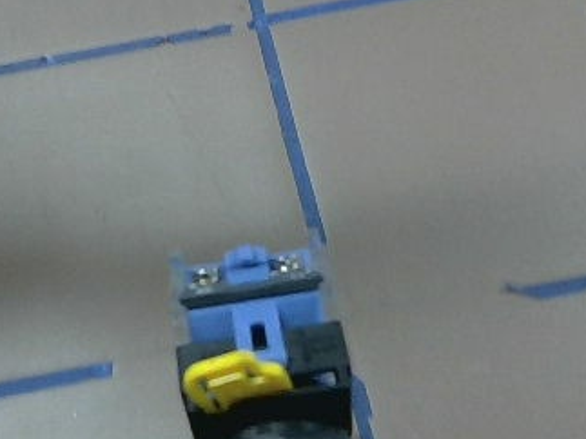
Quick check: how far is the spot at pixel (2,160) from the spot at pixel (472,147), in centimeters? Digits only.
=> 31.2
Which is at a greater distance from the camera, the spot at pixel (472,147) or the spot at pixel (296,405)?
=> spot at pixel (472,147)
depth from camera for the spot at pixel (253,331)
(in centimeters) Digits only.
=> 17.6
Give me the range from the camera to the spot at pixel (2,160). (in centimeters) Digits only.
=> 55.5
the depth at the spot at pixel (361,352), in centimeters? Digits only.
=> 49.6
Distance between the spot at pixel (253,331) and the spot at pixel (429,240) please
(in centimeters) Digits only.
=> 36.4
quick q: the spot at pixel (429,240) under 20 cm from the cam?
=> No.
